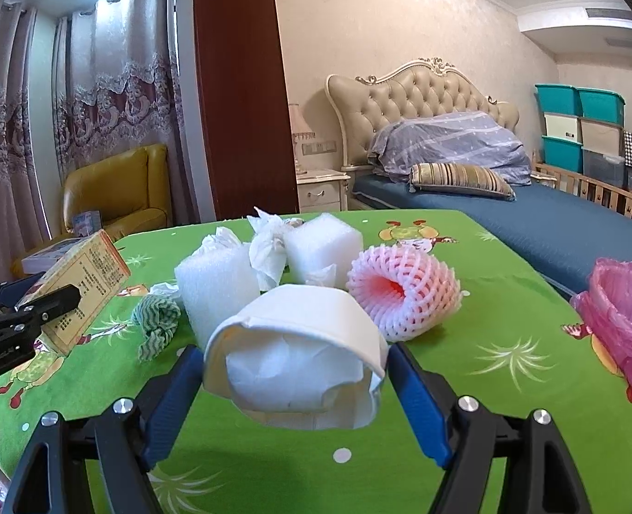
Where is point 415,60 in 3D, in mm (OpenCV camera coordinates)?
(864, -1655, 1871)

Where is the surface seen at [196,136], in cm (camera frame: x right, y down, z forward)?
(-68.7, -72.2, 146.0)

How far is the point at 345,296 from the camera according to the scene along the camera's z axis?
0.116 meters

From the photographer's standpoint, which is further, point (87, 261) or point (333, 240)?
point (333, 240)

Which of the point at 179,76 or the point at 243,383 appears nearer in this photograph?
the point at 243,383

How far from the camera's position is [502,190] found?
116.5cm

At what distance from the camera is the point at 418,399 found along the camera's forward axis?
80 millimetres

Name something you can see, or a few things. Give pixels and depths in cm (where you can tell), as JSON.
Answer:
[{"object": "pink foam net", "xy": [403, 294]}, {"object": "pink plastic bag", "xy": [630, 312]}, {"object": "green-and-white cloth", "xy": [157, 322], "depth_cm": 22.0}, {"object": "squashed white paper cup", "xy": [297, 336], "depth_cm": 9.6}, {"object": "bed", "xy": [527, 219], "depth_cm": 89.2}]

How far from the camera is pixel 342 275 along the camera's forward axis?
25.4 centimetres

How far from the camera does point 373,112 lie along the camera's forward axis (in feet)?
6.251

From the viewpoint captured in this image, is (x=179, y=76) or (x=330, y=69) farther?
(x=330, y=69)

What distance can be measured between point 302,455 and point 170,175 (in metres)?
1.947

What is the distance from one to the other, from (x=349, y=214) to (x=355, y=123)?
1.635m

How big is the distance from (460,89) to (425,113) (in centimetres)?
52.6

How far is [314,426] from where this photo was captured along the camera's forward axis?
0.106 metres

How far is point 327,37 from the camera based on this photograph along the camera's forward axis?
172.9 centimetres

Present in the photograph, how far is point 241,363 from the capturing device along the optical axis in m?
0.098

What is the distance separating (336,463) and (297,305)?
99 mm
